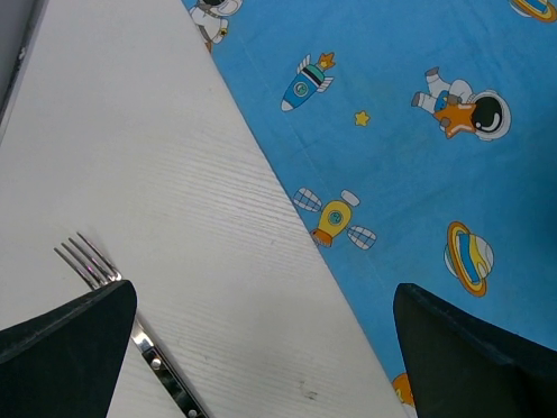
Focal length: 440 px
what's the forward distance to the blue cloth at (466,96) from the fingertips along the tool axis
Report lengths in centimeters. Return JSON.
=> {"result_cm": 22.1}
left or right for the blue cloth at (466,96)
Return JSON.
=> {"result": "right"}
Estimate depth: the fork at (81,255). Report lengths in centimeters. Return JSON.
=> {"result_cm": 33.3}
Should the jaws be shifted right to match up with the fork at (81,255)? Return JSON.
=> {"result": false}
